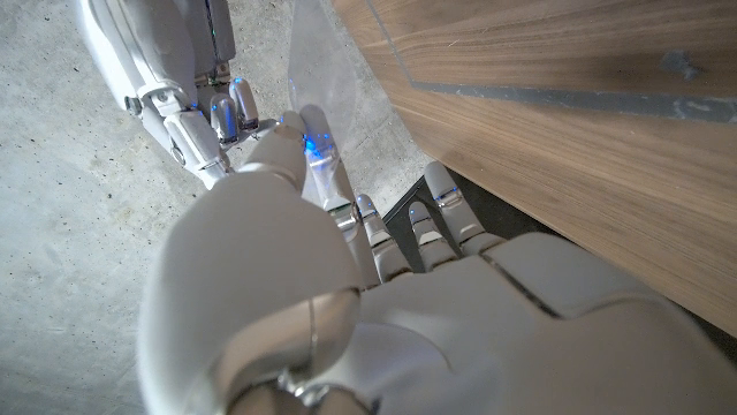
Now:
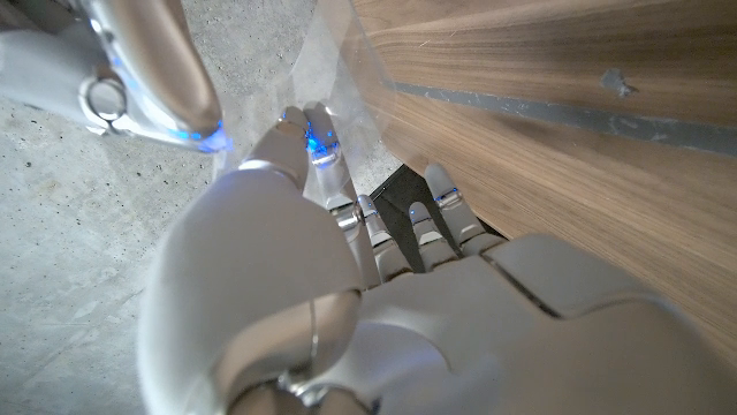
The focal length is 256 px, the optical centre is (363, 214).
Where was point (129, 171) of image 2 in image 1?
[186, 193]
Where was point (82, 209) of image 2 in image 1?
[151, 230]
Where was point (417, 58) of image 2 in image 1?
[446, 57]
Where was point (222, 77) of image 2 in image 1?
[259, 99]
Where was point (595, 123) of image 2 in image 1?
[656, 109]
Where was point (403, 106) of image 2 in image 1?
[434, 105]
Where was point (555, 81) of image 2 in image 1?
[604, 68]
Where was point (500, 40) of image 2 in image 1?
[537, 33]
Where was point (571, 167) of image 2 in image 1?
[629, 156]
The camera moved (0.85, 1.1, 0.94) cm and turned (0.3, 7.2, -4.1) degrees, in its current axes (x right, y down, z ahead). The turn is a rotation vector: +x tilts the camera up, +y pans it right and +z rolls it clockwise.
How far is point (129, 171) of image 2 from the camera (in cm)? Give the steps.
In image 1: (186, 193)
Lens distortion: small
Without the rotation = (186, 193) rotated by (-0.3, -7.2, 4.1) degrees = (136, 177)
Disparity in x = 136 - 129 = 7 px, too small to triangulate
Estimated depth ~ 63.4 cm
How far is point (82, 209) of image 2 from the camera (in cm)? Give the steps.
In image 1: (151, 230)
Lens distortion: small
Without the rotation = (151, 230) rotated by (-0.3, -7.2, 4.1) degrees = (89, 215)
Disparity in x = 89 - 82 = 7 px, too small to triangulate
Estimated depth ~ 63.3 cm
